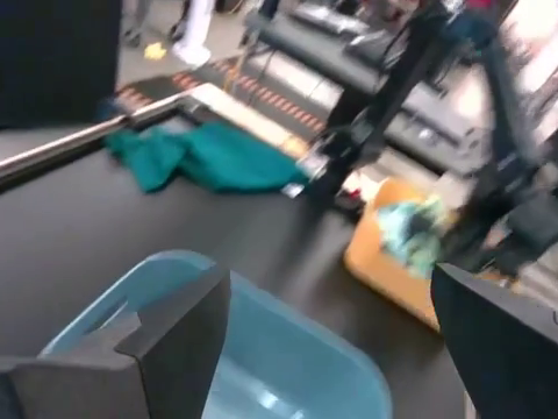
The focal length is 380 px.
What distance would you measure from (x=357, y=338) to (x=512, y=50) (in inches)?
17.99

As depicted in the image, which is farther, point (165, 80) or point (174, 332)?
point (165, 80)

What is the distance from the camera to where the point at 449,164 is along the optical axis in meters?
1.072

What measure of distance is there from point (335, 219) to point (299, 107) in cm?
267.7

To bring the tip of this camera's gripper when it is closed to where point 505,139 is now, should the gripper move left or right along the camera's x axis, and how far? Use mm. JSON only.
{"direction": "right", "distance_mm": 286}

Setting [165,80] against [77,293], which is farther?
[165,80]

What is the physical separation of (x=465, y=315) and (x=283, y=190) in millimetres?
679

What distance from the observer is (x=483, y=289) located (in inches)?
3.28

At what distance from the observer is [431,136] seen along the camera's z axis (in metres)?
1.181

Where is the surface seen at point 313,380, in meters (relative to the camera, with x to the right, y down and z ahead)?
(0.038, 0.186, 0.406)

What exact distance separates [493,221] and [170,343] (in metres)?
0.570

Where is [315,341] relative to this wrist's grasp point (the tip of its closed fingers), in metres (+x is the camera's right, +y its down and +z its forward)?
(0.022, 0.115, 0.275)

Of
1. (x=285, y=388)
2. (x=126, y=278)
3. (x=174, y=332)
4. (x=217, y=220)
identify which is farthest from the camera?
(x=217, y=220)

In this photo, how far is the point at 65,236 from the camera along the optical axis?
1.654 feet

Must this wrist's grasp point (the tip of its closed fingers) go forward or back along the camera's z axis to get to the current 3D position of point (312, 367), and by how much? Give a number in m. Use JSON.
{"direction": "forward", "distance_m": 0.291}

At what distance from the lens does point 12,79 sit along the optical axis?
63.67 inches

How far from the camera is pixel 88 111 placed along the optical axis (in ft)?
6.240

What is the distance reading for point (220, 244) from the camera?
0.592m

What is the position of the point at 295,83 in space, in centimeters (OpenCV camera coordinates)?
(15.2, -110.9, 331.8)

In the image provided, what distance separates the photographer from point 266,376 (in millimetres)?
428

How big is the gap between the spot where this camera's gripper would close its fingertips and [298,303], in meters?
0.470

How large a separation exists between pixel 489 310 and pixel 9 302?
487 millimetres

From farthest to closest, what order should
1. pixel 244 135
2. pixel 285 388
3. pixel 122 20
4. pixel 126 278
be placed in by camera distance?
1. pixel 122 20
2. pixel 244 135
3. pixel 285 388
4. pixel 126 278

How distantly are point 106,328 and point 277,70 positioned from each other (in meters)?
3.448

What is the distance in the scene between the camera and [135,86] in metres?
2.524

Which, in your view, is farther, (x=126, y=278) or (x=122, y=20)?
(x=122, y=20)

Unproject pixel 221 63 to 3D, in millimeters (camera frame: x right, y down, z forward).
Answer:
(-497, -1271, 3316)
